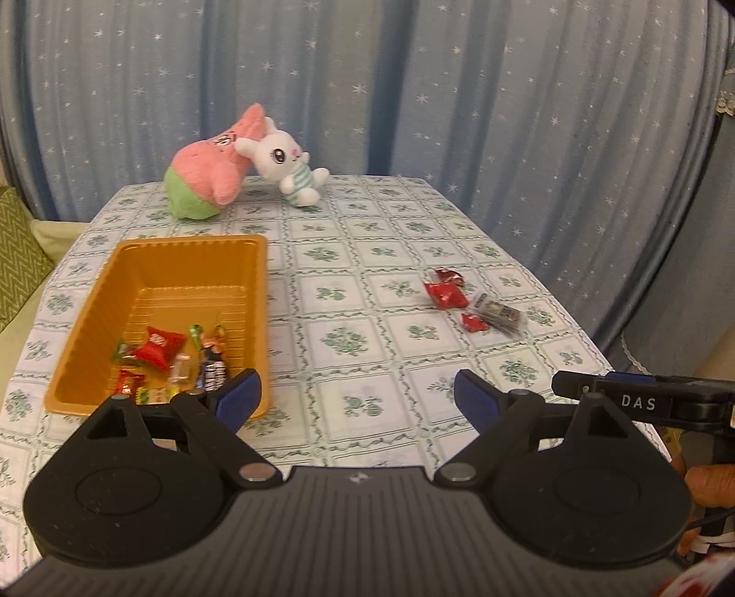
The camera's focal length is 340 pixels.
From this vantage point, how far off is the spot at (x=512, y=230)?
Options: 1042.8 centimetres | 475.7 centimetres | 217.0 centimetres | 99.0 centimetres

99.0 centimetres

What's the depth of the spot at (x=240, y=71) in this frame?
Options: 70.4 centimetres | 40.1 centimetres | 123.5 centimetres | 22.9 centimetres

70.4 centimetres

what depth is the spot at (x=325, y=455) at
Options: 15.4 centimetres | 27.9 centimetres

27.9 centimetres

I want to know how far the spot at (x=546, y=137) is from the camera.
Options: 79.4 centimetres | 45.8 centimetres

79.4 centimetres

